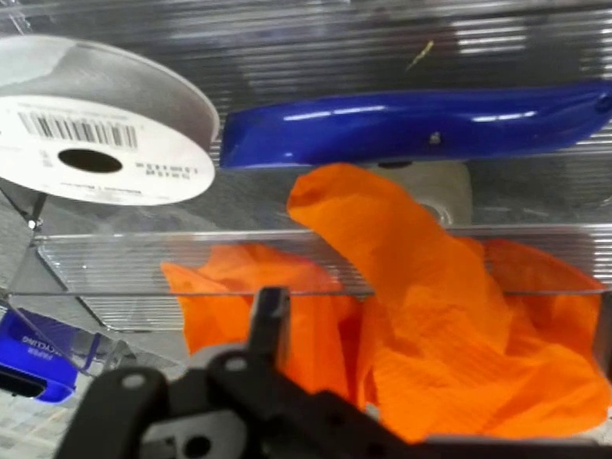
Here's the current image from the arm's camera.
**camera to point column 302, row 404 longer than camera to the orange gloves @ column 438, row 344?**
no

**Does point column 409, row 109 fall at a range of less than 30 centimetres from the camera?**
yes

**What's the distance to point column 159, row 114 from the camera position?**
17.5 centimetres

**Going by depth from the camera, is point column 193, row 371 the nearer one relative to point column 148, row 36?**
yes

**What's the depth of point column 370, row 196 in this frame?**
18.0 centimetres

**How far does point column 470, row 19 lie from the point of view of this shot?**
19.4 centimetres

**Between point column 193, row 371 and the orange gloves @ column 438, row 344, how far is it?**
7.6 centimetres

